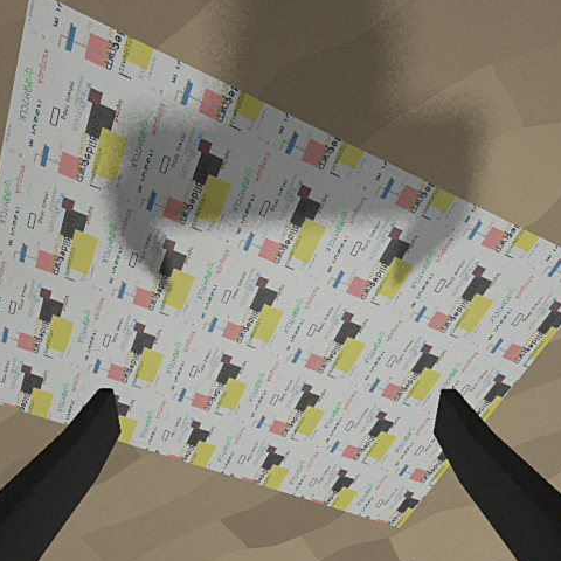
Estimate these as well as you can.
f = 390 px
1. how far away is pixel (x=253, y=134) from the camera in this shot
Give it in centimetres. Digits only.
17.6
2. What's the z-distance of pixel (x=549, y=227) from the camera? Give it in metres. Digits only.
0.199
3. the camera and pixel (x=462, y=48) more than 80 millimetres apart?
yes
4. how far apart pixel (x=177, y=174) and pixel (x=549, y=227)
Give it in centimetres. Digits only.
18.6
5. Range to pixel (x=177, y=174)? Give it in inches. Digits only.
7.1
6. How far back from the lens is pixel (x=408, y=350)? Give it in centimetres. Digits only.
22.1
